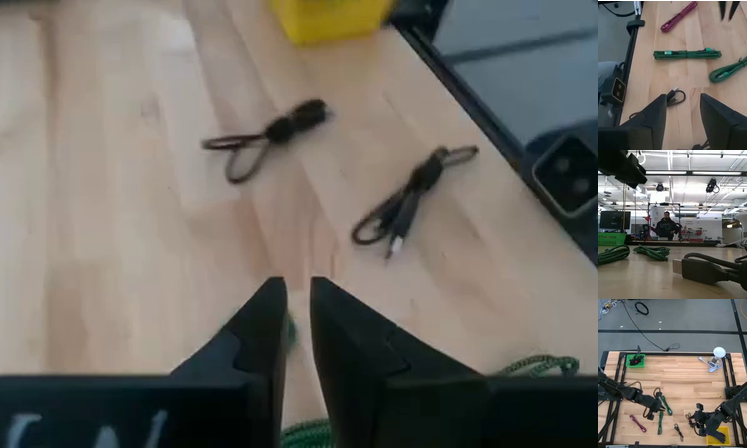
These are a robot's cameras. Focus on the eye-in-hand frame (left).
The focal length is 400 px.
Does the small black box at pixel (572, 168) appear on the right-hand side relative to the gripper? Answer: yes
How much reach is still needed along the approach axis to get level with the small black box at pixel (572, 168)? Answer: 0.155 m
